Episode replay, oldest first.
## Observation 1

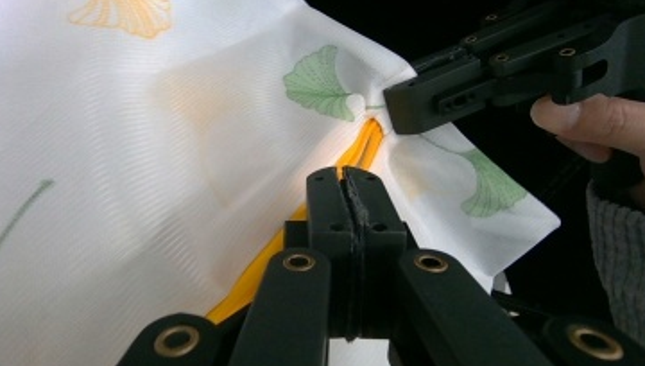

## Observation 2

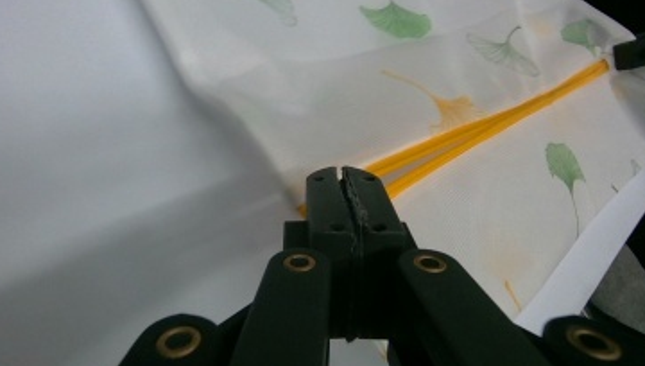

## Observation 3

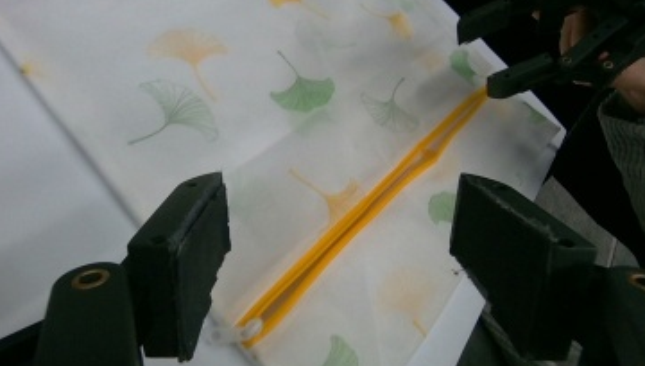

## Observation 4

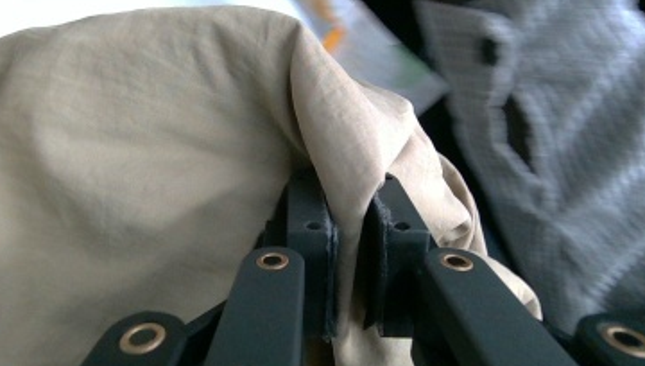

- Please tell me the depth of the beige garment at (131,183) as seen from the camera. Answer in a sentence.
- Measured from the camera, the beige garment at (131,183) is 10.2 centimeters away.
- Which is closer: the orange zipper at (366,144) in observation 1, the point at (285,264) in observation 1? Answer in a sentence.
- Between the orange zipper at (366,144) in observation 1 and the point at (285,264) in observation 1, the one that comes first in depth is the point at (285,264) in observation 1.
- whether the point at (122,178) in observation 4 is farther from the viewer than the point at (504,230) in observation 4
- no
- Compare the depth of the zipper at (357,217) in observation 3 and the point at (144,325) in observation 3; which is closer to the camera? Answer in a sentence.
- Between the zipper at (357,217) in observation 3 and the point at (144,325) in observation 3, the one more in the foreground is the point at (144,325) in observation 3.
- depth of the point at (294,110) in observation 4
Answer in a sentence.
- From where the picture was taken, the point at (294,110) in observation 4 is about 9.7 centimeters away.
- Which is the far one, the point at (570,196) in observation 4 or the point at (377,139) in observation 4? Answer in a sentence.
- Out of the point at (570,196) in observation 4 and the point at (377,139) in observation 4, the one further from the camera is the point at (570,196) in observation 4.
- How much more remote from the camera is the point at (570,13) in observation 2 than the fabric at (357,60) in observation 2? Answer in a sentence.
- The camera's distance to the point at (570,13) in observation 2 is greater than its distance to the fabric at (357,60) in observation 2 by 16.7 centimeters.
